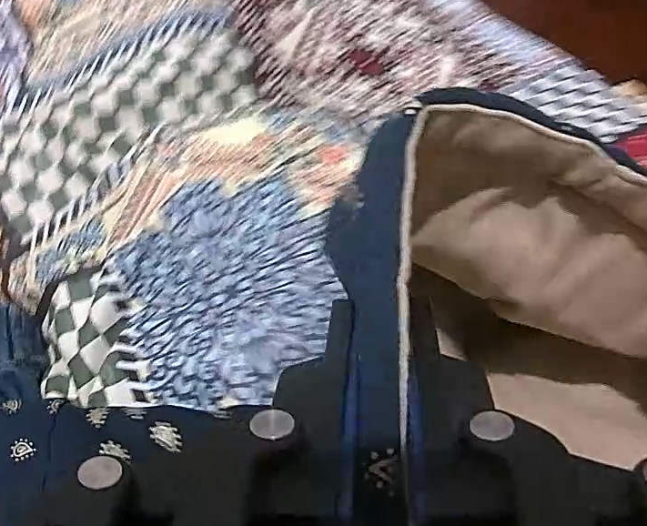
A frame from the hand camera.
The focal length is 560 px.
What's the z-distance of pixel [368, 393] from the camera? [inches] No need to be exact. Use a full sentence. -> Pixel [368, 393] lies at roughly 4 inches from the camera.
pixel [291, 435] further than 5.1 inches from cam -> No
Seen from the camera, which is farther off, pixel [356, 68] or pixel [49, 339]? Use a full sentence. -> Between pixel [49, 339] and pixel [356, 68], the one that lies farther from the camera is pixel [356, 68].
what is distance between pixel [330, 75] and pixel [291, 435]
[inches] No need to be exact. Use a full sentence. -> The actual distance between pixel [330, 75] and pixel [291, 435] is close to 15 inches.
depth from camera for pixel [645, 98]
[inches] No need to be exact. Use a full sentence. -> From the lens, pixel [645, 98] is about 16 inches away.
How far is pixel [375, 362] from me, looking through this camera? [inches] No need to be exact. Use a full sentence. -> Pixel [375, 362] sits 4 inches from the camera.
